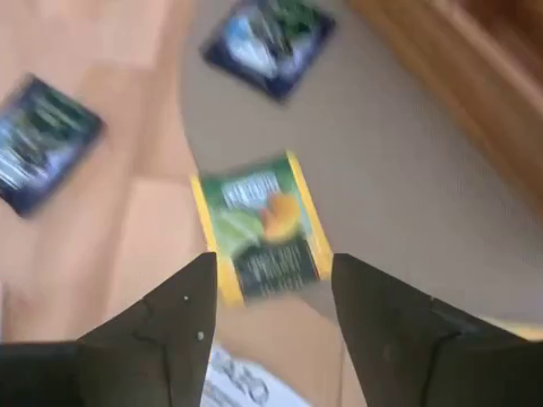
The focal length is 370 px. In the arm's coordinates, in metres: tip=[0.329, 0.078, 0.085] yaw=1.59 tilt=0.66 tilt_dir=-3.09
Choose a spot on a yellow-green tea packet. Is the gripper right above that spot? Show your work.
Yellow-green tea packet: at (261, 226)
Where the gripper would land: (267, 291)
Gap right in the picture ≈ -0.003 m
Gap up in the picture ≈ 0.036 m
Picture right, in the arm's axes = (cos(yaw), sin(yaw)) = (cos(1.59), sin(1.59)) = (-0.019, 1.000)
Picture up, in the arm's axes = (-sin(yaw), cos(yaw)) = (-1.000, -0.019)
Move = gap right · picture right + gap up · picture up = -0.003 · (-0.019, 1.000) + 0.036 · (-1.000, -0.019) = (-0.036, -0.004) m
Target = tip + move = (0.329, 0.078) + (-0.036, -0.004) = (0.293, 0.074) m
Distance to move = √((-0.036)² + (-0.004)²) = 0.036 m
Lined up (within 0.02 m)? 0.036 ≥ 0.02, so no
